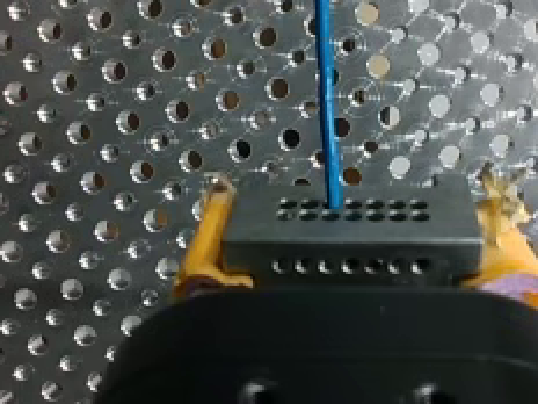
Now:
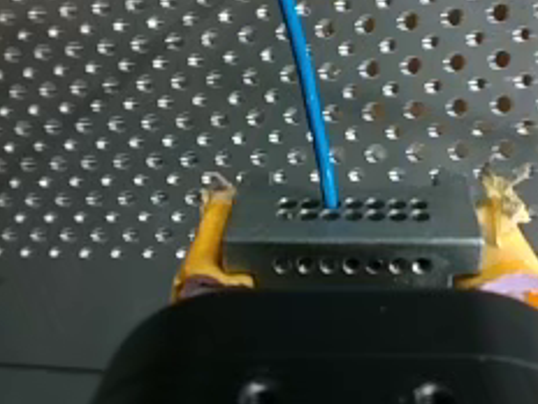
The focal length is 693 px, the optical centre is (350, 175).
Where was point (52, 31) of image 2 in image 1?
out of view
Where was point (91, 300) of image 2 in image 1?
out of view
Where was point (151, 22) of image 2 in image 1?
out of view
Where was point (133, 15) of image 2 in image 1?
out of view
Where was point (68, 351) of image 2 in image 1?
out of view
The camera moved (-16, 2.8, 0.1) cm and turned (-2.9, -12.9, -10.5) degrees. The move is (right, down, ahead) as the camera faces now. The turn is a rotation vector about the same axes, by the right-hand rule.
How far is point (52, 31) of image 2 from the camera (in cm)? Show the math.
Match in image 1: out of view, so can't triangulate
Estimated depth: about 37.1 cm
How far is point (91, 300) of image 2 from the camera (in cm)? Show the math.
Match in image 1: out of view, so can't triangulate
Estimated depth: about 39.2 cm
